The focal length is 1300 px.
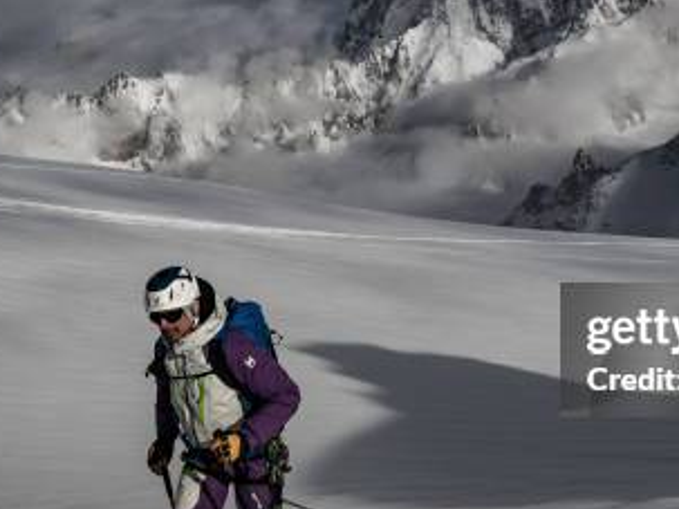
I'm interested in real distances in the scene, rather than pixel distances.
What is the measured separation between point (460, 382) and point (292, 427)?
514 cm

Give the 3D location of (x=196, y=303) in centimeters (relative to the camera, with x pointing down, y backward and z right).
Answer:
(25, -683, -74)

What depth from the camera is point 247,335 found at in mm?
6754

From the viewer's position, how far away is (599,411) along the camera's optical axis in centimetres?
2269

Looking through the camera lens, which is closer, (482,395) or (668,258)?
(482,395)

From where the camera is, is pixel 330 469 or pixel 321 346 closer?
pixel 330 469

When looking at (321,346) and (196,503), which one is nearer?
(196,503)

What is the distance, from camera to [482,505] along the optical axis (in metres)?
14.3

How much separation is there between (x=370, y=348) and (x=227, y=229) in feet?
44.7

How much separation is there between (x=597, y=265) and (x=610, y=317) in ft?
25.8

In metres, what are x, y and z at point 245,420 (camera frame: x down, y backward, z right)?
(0.84, -6.71, -0.47)

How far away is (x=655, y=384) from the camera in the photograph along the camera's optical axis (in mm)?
24873

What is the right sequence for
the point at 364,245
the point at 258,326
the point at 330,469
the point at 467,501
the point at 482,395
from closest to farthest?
the point at 258,326 → the point at 467,501 → the point at 330,469 → the point at 482,395 → the point at 364,245

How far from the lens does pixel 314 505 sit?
1515 cm

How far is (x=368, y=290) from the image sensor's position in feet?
104

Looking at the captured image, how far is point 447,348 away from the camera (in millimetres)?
26785

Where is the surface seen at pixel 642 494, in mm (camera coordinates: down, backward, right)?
(2650, -14303, 3340)

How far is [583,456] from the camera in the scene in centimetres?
1853

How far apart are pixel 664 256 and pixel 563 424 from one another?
2385 cm

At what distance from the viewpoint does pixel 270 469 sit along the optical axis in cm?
685

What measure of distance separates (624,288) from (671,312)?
3277 mm

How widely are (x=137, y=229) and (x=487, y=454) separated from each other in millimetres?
19329

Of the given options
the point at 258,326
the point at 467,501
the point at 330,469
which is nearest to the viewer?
the point at 258,326
